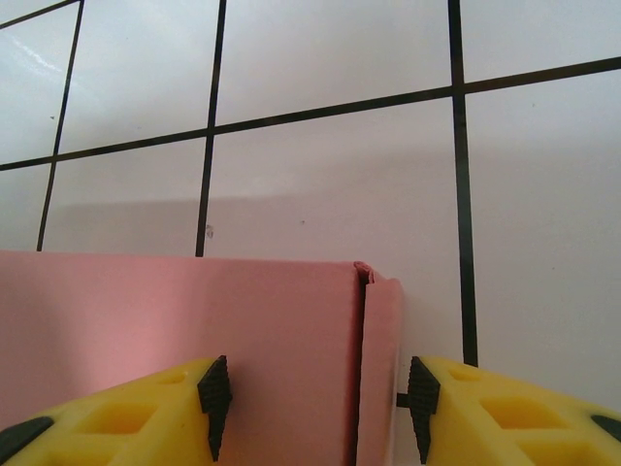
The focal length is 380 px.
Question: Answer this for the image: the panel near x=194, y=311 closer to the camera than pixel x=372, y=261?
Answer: Yes.

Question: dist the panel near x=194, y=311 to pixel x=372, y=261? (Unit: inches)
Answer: Just about 2.3 in.

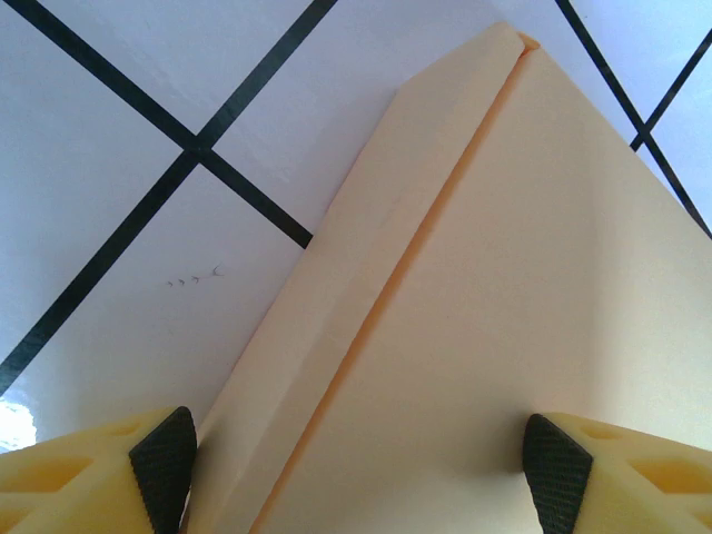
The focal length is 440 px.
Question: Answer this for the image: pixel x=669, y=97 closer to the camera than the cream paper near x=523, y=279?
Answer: No.

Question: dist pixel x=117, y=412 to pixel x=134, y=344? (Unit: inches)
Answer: Just about 0.6 in.

